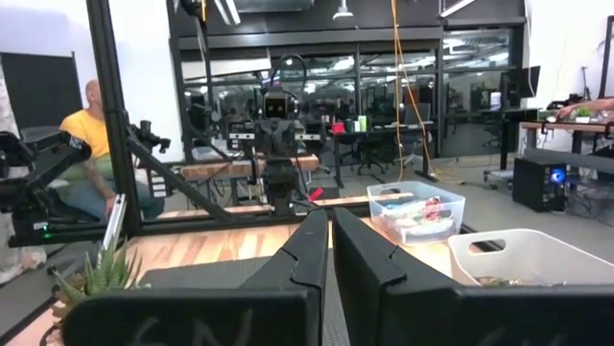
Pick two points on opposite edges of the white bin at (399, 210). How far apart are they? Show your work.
True span ≈ 19.9 cm
Opposite edges: (370, 212), (462, 212)
Span in the image = 462 - 370 = 92 px
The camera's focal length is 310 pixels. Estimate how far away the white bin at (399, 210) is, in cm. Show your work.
Depth = focal length · true span / span in the image = 310 · 19.9 / 92 = 67.1 cm
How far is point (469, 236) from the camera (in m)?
0.449
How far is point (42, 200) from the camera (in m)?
0.737
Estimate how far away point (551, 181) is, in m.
3.060
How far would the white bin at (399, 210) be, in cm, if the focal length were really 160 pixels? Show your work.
Depth = focal length · true span / span in the image = 160 · 19.9 / 92 = 34.6 cm
